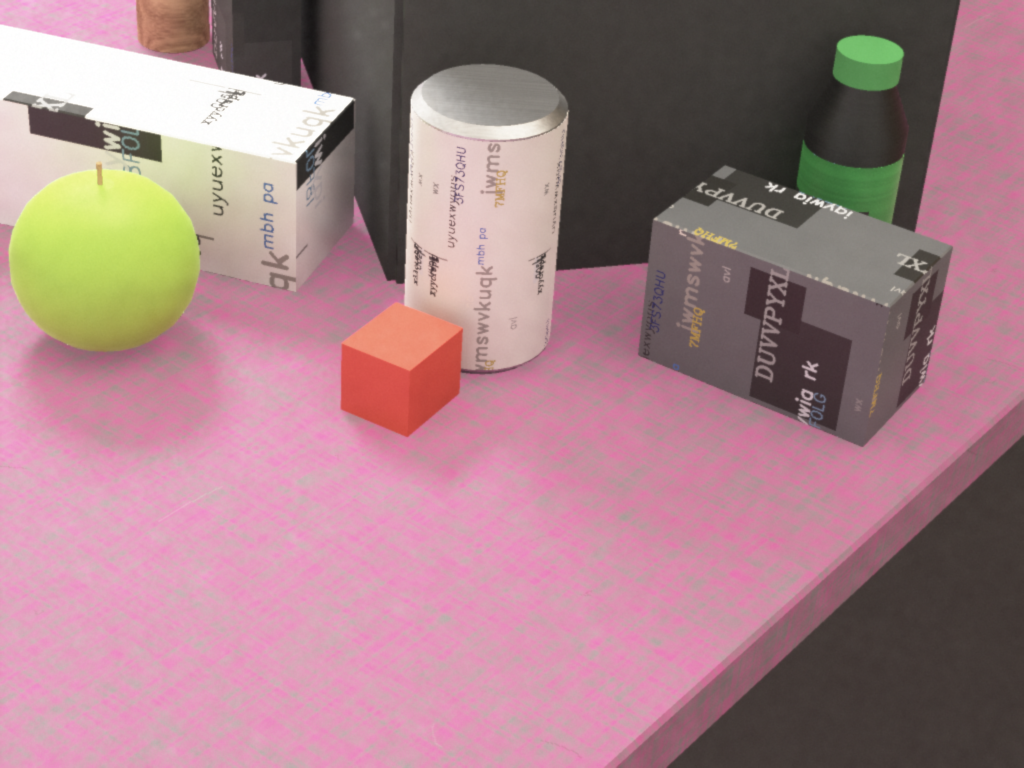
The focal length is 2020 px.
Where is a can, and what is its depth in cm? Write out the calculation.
Position in the image: (486, 209)
Opposite edges: (478, 373), (491, 65)
Size in the image = sqrt((491 - 478)**2 + (373 - 65)**2) = 308 px
Actual size ~ 13.4 cm
Depth = focal length * actual size / size in the image = 2020 * 13.4 / 308 = 87.9 cm
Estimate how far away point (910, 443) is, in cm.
86.8
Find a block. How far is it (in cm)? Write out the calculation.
Position in the image: (401, 369)
Opposite edges: (378, 424), (422, 312)
Size in the image = sqrt((422 - 378)**2 + (424 - 312)**2) = 120 px
Actual size ~ 5.2 cm
Depth = focal length * actual size / size in the image = 2020 * 5.2 / 120 = 87.5 cm
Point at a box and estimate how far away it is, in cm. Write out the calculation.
Position in the image: (792, 302)
Opposite edges: (649, 255), (930, 354)
Size in the image = sqrt((930 - 649)**2 + (354 - 255)**2) = 298 px
Actual size ~ 13.2 cm
Depth = focal length * actual size / size in the image = 2020 * 13.2 / 298 = 89.5 cm
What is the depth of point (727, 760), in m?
1.785
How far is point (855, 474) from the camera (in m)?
0.847
